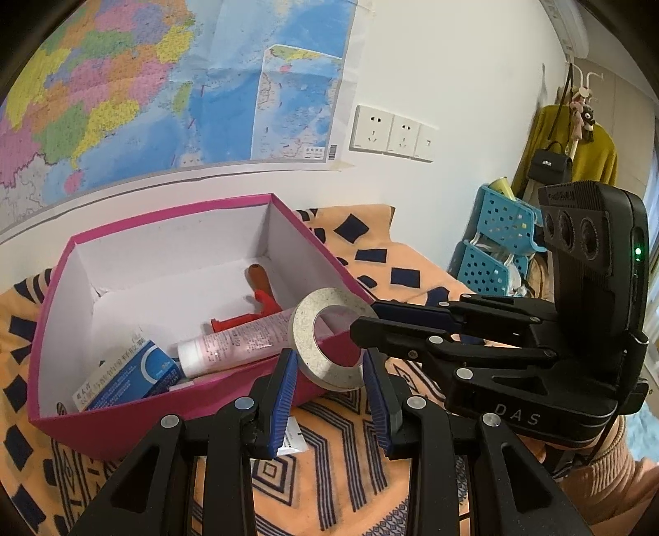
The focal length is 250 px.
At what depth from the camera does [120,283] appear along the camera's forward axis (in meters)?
0.264

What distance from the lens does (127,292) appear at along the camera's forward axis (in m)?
0.270

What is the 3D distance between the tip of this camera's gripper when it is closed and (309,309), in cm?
2.7

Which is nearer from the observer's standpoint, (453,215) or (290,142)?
(290,142)

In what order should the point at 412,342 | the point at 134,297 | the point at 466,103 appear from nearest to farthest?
the point at 412,342 → the point at 134,297 → the point at 466,103

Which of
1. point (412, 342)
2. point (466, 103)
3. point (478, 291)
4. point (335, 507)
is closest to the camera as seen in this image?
point (412, 342)

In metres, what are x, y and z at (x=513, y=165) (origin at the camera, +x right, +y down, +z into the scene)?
(0.760, -0.521, 0.756)

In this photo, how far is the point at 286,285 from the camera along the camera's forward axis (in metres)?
0.340

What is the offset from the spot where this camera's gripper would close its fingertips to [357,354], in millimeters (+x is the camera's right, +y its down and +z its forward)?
(23, 20, 79)

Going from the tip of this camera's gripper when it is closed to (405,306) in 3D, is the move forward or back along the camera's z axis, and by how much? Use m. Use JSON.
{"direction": "forward", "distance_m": 0.019}

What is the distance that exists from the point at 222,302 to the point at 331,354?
18.5 cm

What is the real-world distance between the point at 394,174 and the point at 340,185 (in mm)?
138

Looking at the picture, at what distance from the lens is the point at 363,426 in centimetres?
21.9

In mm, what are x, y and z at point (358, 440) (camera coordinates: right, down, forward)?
(26, 141, 207)

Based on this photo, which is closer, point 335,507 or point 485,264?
point 335,507

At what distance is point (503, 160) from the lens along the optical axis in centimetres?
68.9

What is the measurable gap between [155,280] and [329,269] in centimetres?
25.3

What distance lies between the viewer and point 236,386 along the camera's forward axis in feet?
0.460

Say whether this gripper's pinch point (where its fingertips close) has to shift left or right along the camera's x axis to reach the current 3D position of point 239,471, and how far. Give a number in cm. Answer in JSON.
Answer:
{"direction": "left", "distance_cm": 2.3}

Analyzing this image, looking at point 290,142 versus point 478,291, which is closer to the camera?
point 290,142

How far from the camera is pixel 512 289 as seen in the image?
74.2 centimetres

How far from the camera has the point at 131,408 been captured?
0.326 ft

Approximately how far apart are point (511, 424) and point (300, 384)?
0.504 feet

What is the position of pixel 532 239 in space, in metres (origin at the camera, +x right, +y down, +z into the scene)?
(0.634, -0.159, 0.600)

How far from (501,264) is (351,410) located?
0.763 m

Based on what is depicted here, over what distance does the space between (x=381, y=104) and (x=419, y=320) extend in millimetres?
419

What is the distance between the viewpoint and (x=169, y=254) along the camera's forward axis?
29.1 centimetres
